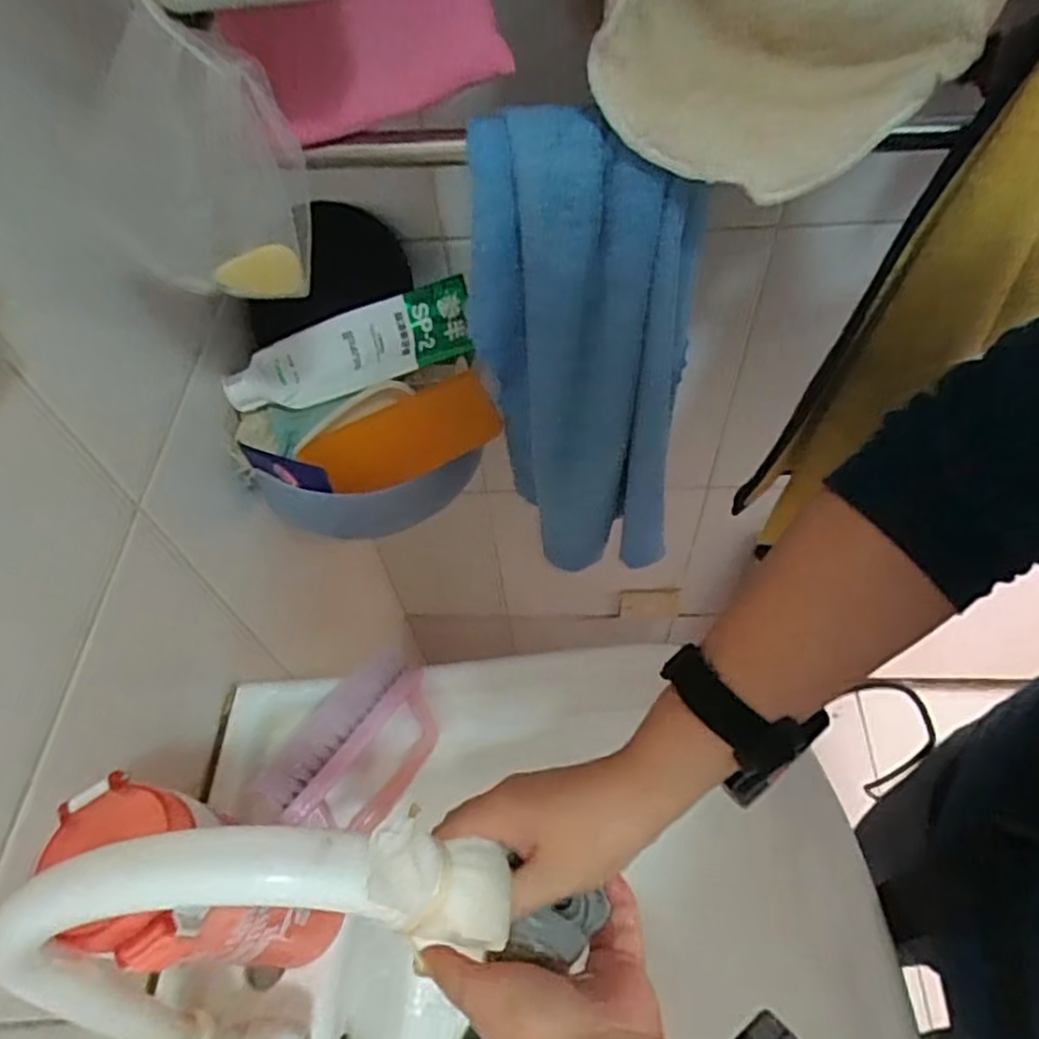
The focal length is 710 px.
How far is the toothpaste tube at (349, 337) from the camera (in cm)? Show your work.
Edge pixels: (224, 395), (465, 311)
Physical size across the view ≈ 18.4 cm
Size in the image = √((465 - 224)² + (395 - 311)²) = 255 px
Depth = focal length · physical size / size in the image = 710 · 18.4 / 255 = 51.2 cm
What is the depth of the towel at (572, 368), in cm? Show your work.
Edge pixels: (584, 108), (584, 569)
Physical size across the view ≈ 29.4 cm
Size in the image = 569 - 108 = 461 px
Depth = focal length · physical size / size in the image = 710 · 29.4 / 461 = 45.3 cm
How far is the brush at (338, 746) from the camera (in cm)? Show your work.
Edge pixels: (396, 661), (252, 824)
Physical size across the view ≈ 14.7 cm
Size in the image = √((396 - 252)² + (824 - 661)²) = 217 px
Depth = focal length · physical size / size in the image = 710 · 14.7 / 217 = 48.1 cm
